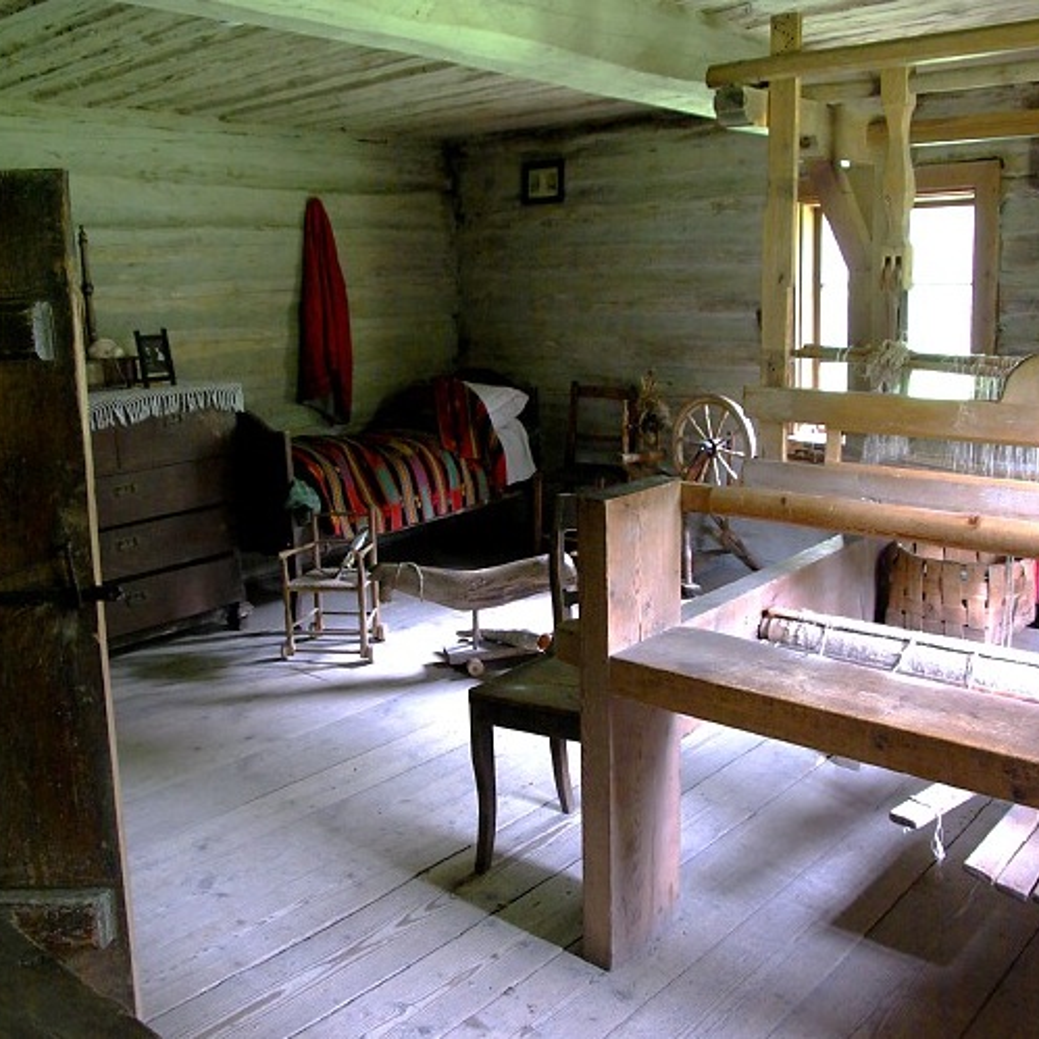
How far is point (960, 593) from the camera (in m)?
3.018
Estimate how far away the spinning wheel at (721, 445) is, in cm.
400.2
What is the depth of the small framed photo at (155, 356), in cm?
502.3
